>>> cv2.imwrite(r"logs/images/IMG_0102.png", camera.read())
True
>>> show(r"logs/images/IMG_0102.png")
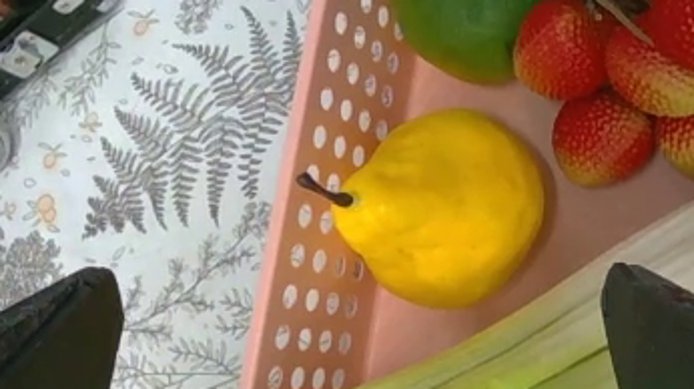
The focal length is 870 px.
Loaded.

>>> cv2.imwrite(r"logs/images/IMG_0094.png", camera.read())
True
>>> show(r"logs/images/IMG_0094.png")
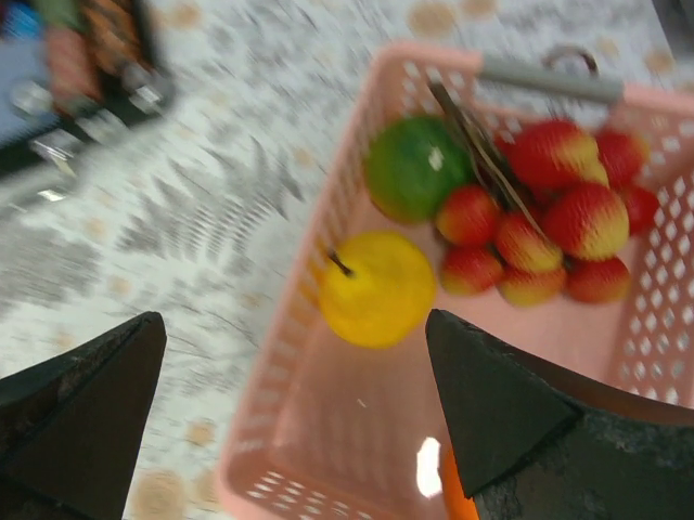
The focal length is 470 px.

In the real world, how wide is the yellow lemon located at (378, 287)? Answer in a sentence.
The width of the yellow lemon located at (378, 287) is 2.9 in.
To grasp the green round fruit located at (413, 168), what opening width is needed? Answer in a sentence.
A gripper closing on the green round fruit located at (413, 168) needs an opening of about 2.6 in.
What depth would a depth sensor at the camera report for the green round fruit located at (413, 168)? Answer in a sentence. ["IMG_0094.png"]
The green round fruit located at (413, 168) sits 11.8 in from the camera.
